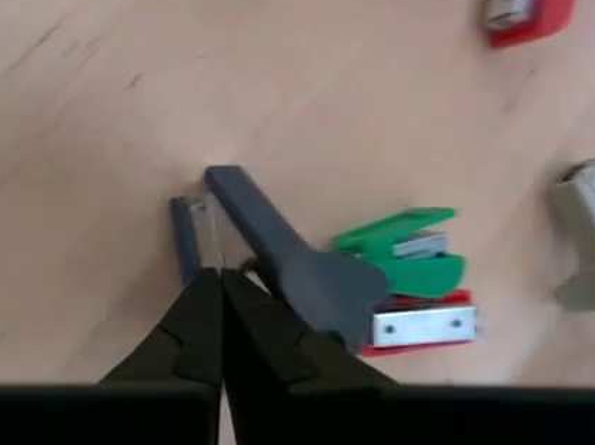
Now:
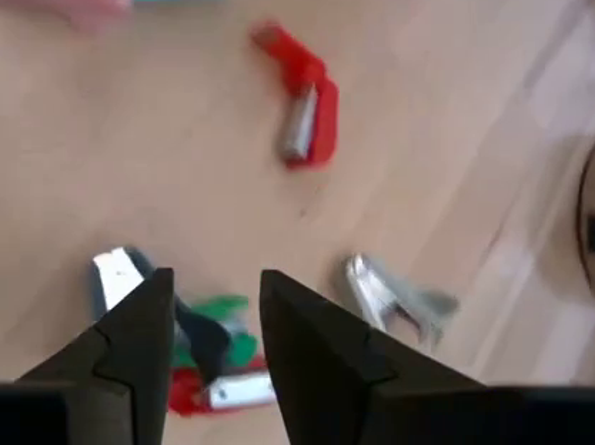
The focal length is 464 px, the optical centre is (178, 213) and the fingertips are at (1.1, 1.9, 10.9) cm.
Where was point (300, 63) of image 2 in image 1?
out of view
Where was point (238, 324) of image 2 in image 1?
[433, 240]
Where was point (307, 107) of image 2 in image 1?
out of view
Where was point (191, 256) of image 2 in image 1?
[356, 167]
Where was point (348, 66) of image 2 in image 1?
out of view
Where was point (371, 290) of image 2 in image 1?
out of view
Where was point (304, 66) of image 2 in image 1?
out of view
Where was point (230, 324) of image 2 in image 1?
[414, 244]
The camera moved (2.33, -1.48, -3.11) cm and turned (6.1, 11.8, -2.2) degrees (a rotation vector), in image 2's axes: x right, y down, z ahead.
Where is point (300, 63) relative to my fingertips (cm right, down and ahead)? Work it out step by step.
In image 1: out of view, so can't triangulate
Depth by eye ≈ 19.6 cm
Right of the camera = (x - centre x) · depth / focal length = (300 - 178) · 19.6 / 464 = 5.2 cm
Down from the camera = (y - centre y) · depth / focal length = (63 - 213) · 19.6 / 464 = -6.3 cm
Offset = (right, down, depth) - fingertips = (5.2, -6.3, 19.6) - (1.1, 1.9, 10.9) = (4.1, -8.2, 8.7) cm
Between the fingers? no
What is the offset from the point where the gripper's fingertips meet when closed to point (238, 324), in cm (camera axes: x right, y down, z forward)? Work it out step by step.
In image 1: (433, 240)
Lens distortion: small
With the camera's turn undone = (433, 240) rotated by (-6.1, -11.8, 2.2) degrees = (320, 293)
Disparity in x = 320 - 238 = 82 px
Pixels from centre = 320 - 178 = 142 px
Depth = (focal length · move right - pixels from centre · move ahead) / disparity = (464 · 2.33 - 142 · (-3.11)) / 82 = (1081.12 - (-441.62)) / 82 = 1522.74 / 82 = 18.6 cm
Right of the camera = (x - centre x) · depth / focal length = (238 - 178) · 18.6 / 464 = 2.4 cm
Down from the camera = (y - centre y) · depth / focal length = (324 - 213) · 18.6 / 464 = 4.4 cm
Offset = (right, down, depth) - fingertips = (2.4, 4.4, 18.6) - (1.1, 1.9, 10.9) = (1.3, 2.5, 7.7) cm
Between the fingers? no
